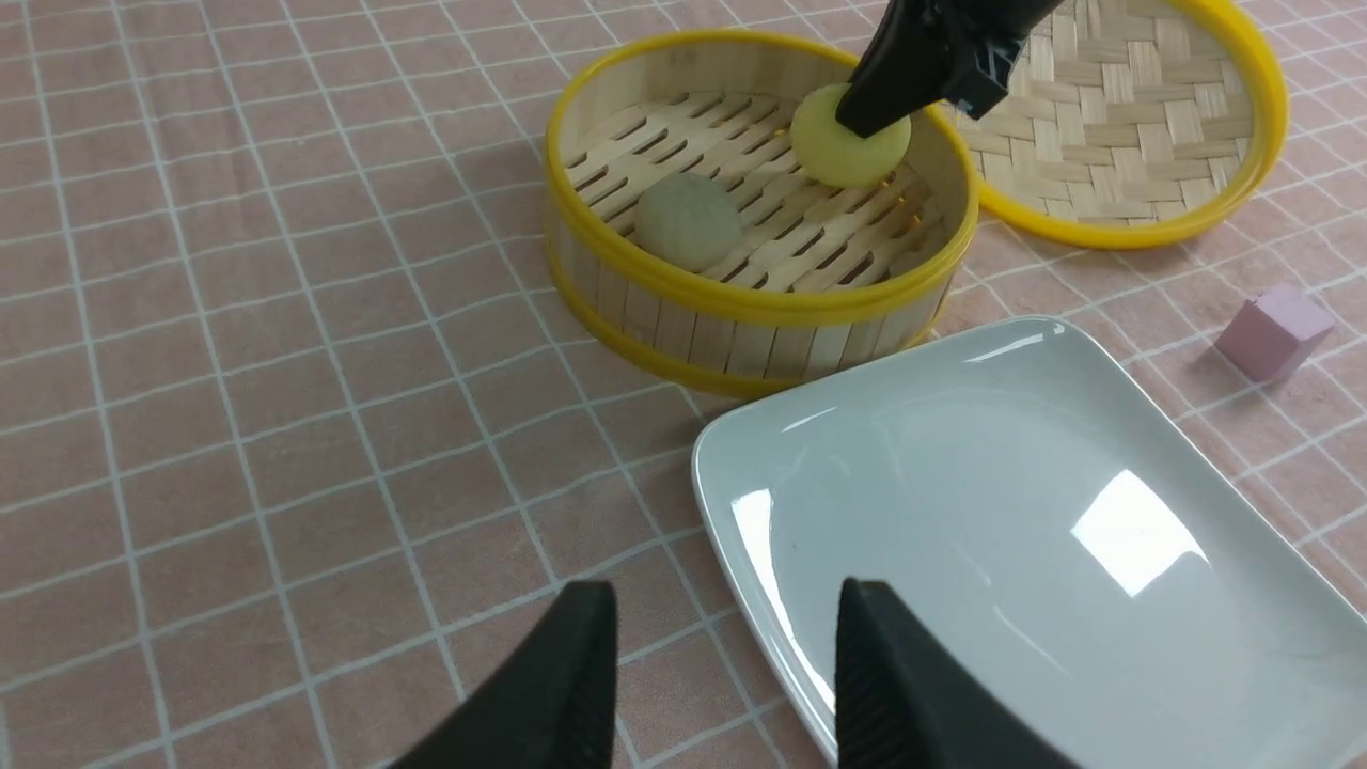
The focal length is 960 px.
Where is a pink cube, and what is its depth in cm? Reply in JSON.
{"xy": [1278, 329], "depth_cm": 48.9}
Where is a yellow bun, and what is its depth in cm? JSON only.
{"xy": [847, 161], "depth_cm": 48.8}
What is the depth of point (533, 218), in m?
0.520
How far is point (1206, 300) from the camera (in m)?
0.542
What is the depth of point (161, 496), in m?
0.393
